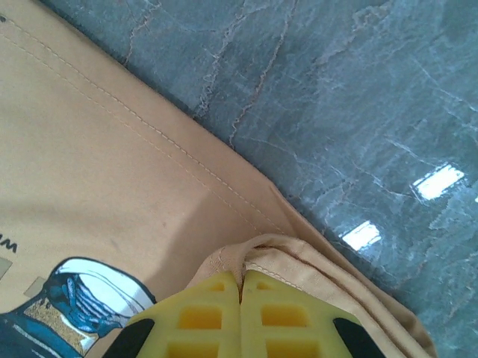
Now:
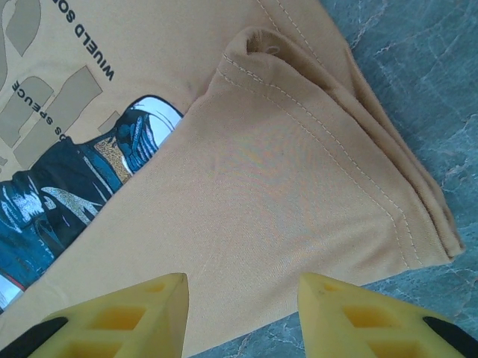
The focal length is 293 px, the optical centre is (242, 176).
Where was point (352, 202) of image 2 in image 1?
out of view
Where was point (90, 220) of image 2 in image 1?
out of view
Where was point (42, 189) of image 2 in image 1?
out of view
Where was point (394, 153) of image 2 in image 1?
out of view
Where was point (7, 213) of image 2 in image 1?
out of view
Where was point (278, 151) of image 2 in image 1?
out of view
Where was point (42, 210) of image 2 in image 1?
out of view
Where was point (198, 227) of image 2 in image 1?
out of view
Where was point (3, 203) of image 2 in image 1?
out of view
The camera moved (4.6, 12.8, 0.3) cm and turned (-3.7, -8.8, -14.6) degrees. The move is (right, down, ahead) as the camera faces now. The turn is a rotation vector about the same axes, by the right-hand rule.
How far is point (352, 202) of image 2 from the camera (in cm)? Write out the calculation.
Match in image 1: out of view, so can't triangulate
Depth ~ 13.1 cm
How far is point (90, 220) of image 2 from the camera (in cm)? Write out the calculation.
Match in image 1: out of view, so can't triangulate
Depth ~ 19.9 cm
